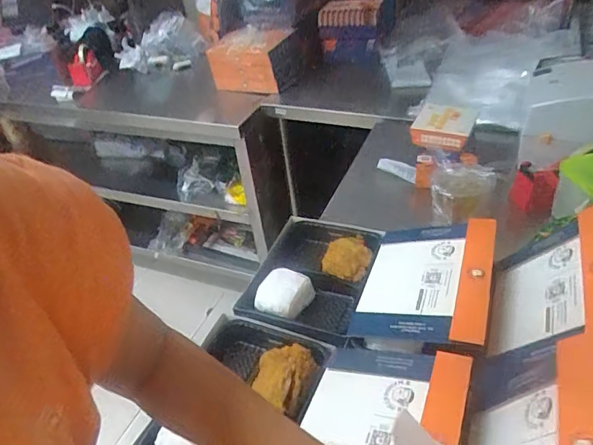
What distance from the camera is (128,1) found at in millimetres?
1644

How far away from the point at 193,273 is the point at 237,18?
2.910ft

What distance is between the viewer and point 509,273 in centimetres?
64.5

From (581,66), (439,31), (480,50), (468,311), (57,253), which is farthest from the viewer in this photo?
(439,31)

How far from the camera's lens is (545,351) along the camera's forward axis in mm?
476

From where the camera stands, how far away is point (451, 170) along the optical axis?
0.748m

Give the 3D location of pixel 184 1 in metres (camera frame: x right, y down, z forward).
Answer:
(-0.400, -0.790, 1.636)

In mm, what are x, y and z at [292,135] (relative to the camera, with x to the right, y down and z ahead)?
(-11, -243, 1276)

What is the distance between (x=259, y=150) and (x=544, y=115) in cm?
73.8

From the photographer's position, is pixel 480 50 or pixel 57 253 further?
pixel 480 50

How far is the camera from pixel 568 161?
771 mm

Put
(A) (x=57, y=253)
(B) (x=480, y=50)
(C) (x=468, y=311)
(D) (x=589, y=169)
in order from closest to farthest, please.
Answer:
(A) (x=57, y=253)
(C) (x=468, y=311)
(D) (x=589, y=169)
(B) (x=480, y=50)

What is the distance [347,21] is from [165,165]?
0.730m

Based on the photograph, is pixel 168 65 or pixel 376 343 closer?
pixel 376 343

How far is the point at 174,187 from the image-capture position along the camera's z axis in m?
1.488

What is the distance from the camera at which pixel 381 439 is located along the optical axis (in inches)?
18.48

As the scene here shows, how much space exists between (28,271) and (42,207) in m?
0.036

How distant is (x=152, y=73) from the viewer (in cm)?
151.9

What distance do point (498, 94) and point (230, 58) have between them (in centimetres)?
70.0

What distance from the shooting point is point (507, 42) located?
1122 millimetres

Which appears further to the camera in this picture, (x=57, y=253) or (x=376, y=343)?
(x=376, y=343)

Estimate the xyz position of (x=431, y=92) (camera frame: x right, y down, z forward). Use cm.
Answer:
(36.7, -35.3, 124.5)

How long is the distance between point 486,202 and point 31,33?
1.524 metres
